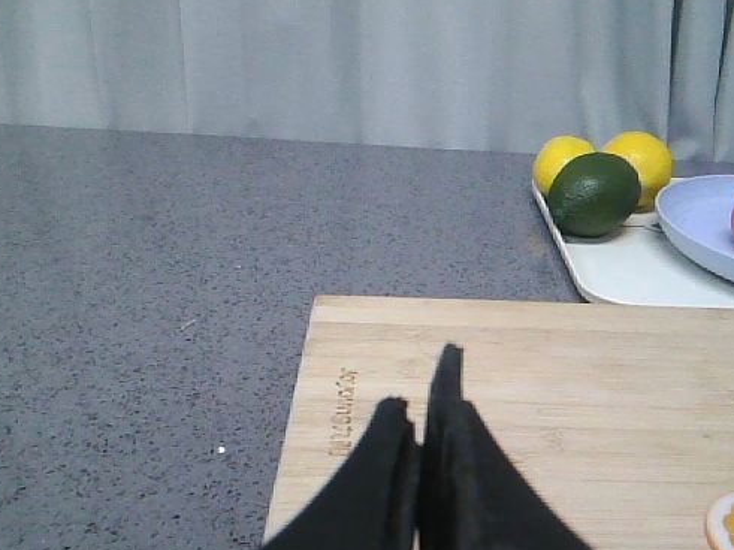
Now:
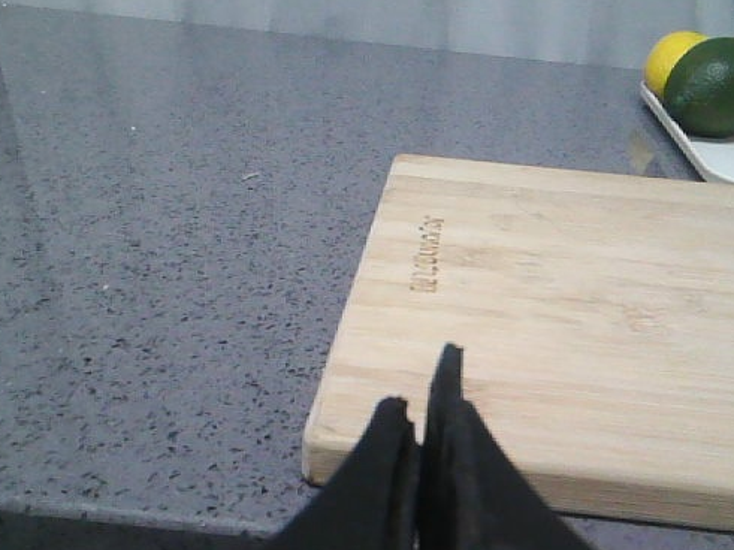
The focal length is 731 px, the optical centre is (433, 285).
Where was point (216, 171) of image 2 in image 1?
[156, 321]
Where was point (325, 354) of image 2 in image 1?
[262, 520]
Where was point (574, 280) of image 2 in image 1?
hidden
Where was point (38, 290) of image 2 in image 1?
[14, 478]
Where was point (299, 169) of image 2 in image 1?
[231, 311]
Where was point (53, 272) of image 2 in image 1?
[25, 457]
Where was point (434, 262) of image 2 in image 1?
[348, 421]
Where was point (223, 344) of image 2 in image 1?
[177, 519]
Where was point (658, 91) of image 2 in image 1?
[545, 194]
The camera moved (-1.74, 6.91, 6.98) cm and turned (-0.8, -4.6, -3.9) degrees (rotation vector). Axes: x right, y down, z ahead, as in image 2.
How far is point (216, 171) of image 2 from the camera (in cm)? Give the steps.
Same point in image 1: (156, 321)
Lens distortion: small
Without the rotation = (156, 321) rotated by (0.8, 4.6, 3.9) degrees = (220, 294)
Disparity in y = 294 - 171 = 123 px
Pixels from centre = 294 - 285 = 9 px
Depth = (focal length * move down - pixels from centre * move ahead) / disparity = (731 * 6.91 - 9 * 6.98) / 123 = (5051.21 - 62.82) / 123 = 4988.39 / 123 = 40.6 cm
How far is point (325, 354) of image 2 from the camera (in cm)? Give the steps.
Same point in image 1: (262, 520)
Lens distortion: small
Without the rotation = (262, 520) rotated by (0.8, 4.6, 3.9) degrees = (309, 495)
Disparity in y = 495 - 354 = 141 px
Pixels from centre = 495 - 285 = 210 px
Depth = (focal length * move down - pixels from centre * move ahead) / disparity = (731 * 6.91 - 210 * 6.98) / 141 = (5051.21 - 1465.8) / 141 = 3585.41 / 141 = 25.4 cm
